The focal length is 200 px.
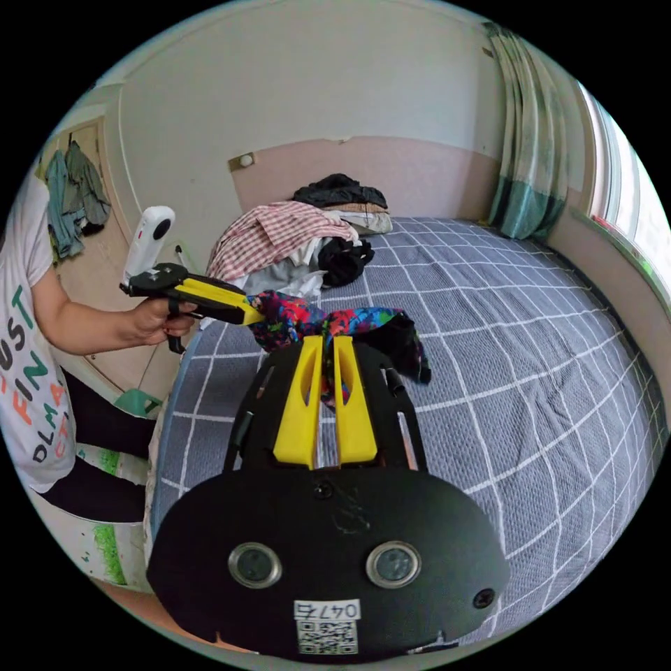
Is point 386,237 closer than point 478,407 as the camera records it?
No

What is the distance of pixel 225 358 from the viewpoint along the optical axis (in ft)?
1.462

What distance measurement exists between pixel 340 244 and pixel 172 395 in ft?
2.166

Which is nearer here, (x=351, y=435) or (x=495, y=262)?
(x=351, y=435)

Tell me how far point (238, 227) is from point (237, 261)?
14.0cm

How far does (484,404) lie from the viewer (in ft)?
1.007

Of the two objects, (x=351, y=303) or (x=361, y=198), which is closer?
(x=351, y=303)

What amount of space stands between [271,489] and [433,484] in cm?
4.6

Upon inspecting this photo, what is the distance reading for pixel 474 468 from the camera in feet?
0.775

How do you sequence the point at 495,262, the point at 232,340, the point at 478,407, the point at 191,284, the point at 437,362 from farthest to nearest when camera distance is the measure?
the point at 495,262
the point at 232,340
the point at 437,362
the point at 478,407
the point at 191,284

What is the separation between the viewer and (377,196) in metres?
0.783

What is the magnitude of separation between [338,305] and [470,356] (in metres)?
0.352

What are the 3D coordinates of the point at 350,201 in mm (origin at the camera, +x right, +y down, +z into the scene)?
(56, -608, 745)

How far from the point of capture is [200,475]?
0.265 meters

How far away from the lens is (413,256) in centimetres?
67.8

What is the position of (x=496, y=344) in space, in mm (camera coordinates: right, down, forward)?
(384, 13, 381)

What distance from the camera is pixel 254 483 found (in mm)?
44

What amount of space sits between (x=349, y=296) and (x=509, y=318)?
47.3 centimetres

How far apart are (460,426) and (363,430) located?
334mm

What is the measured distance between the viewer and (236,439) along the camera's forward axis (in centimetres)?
6.2

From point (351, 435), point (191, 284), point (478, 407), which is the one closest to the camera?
point (351, 435)

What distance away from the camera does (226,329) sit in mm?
511

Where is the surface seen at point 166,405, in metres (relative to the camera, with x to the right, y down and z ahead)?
(-0.451, 0.174, 0.380)
